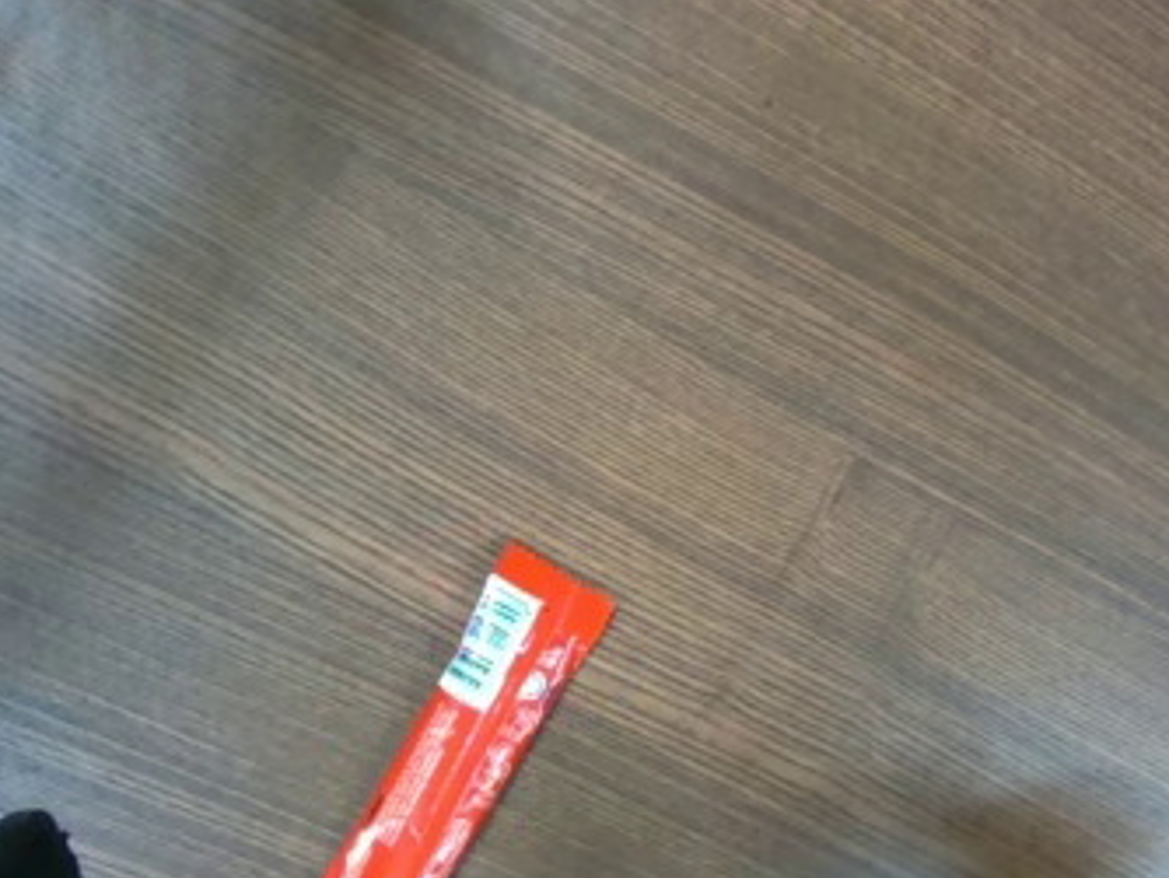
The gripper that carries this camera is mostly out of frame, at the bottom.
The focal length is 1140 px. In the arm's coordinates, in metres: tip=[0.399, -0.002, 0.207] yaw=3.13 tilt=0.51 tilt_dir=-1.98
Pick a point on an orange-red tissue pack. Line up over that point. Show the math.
Orange-red tissue pack: at (544, 613)
Where the gripper would land: (472, 603)
Offset right in the image ≈ 0.019 m
Offset up in the image ≈ -0.003 m
Image right, in the arm's axes = (cos(yaw), sin(yaw)) = (cos(3.13), sin(3.13)) = (-1.000, 0.012)
Image up, in the arm's axes = (-sin(yaw), cos(yaw)) = (-0.012, -1.000)
Move = offset right · image right + offset up · image up = 0.019 · (-1.000, 0.012) + (-0.003) · (-0.012, -1.000) = (-0.019, 0.003) m
New position = tip + move = (0.399, -0.002) + (-0.019, 0.003) = (0.380, 0.001) m
Length of the move = √((-0.019)² + 0.003²) = 0.019 m
Lined up before the move (within 0.02 m)? 0.019 < 0.02, so yes
